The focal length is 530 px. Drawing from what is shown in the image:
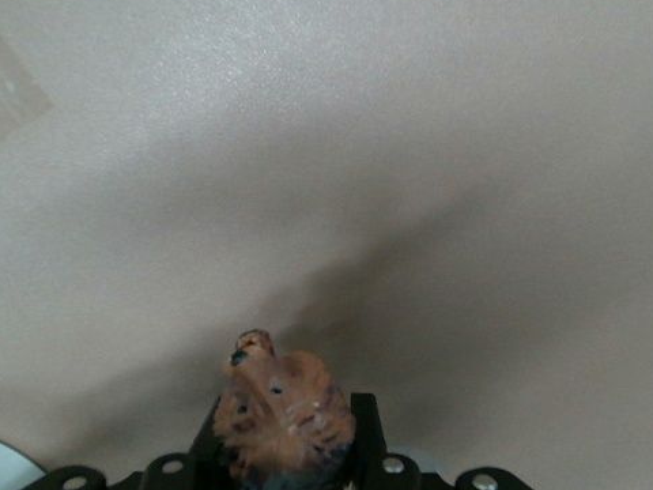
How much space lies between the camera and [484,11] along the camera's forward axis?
0.163m

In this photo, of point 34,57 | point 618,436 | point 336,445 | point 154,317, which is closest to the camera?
point 336,445

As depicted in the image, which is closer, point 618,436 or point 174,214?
point 174,214

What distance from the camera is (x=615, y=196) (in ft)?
0.592

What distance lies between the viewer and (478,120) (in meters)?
0.172

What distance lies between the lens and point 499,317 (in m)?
0.189

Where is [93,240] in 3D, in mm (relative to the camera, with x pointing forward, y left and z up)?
(175, 78, 2)

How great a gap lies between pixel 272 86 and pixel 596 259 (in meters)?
0.127

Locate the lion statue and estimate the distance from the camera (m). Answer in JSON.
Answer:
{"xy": [286, 417], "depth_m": 0.128}

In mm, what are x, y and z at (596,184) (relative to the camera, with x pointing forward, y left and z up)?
(179, -93, 21)

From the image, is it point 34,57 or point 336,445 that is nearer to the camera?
point 336,445

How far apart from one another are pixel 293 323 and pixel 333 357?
1.9cm

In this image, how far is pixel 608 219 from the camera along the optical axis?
0.598 ft

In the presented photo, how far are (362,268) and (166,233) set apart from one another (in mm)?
67

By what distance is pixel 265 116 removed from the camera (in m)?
0.168

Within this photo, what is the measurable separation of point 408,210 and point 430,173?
0.014m

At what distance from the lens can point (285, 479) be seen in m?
0.125

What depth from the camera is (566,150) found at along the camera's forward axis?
0.576ft
